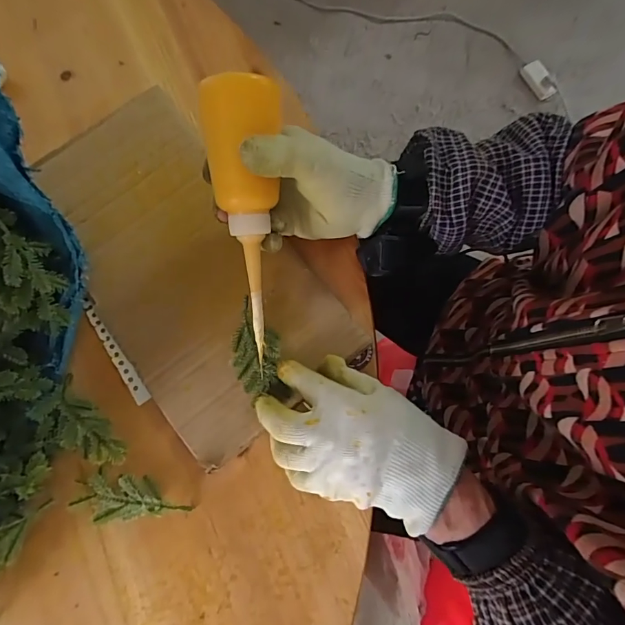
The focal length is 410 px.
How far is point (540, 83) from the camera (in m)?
1.201
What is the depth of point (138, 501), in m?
0.303
